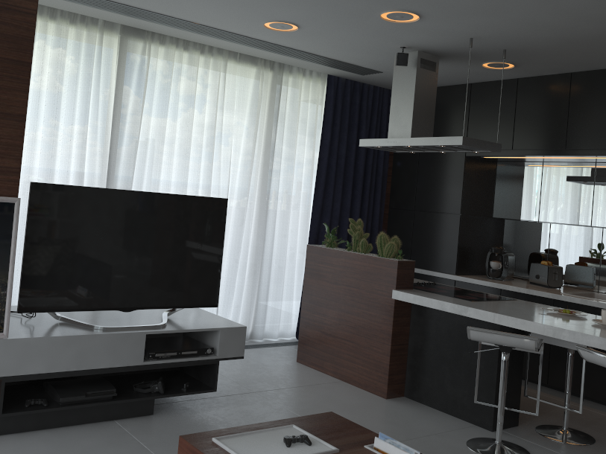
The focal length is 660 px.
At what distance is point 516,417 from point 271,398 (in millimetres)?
1582

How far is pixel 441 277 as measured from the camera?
20.6 ft

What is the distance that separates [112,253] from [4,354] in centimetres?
80

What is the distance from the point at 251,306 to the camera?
6.01 meters

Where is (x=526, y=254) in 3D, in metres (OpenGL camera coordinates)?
(2.12, -0.26, -6.33)

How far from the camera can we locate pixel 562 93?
534cm

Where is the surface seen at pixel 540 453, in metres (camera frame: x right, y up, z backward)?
(1.35, -1.29, -3.89)

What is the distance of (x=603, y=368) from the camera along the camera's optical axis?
16.5 feet

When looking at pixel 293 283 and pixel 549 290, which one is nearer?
pixel 549 290

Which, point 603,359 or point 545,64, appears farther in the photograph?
point 545,64

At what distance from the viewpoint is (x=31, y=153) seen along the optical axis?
15.6 feet

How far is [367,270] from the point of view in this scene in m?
4.86

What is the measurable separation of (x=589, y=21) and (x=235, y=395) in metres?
3.24

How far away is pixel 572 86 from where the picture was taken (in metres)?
5.28

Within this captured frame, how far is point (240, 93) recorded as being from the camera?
5.77 m

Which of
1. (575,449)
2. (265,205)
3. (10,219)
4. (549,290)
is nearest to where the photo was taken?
(10,219)

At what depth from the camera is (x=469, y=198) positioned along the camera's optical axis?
6169mm

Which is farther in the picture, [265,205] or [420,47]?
[265,205]

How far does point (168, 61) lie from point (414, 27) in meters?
2.08

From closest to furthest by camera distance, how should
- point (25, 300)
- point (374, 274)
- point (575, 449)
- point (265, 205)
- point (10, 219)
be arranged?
1. point (10, 219)
2. point (25, 300)
3. point (575, 449)
4. point (374, 274)
5. point (265, 205)

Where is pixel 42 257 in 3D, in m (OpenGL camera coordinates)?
(-1.41, -0.17, -3.57)

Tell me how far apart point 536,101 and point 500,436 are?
2.92m

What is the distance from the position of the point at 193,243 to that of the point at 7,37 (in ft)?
5.26
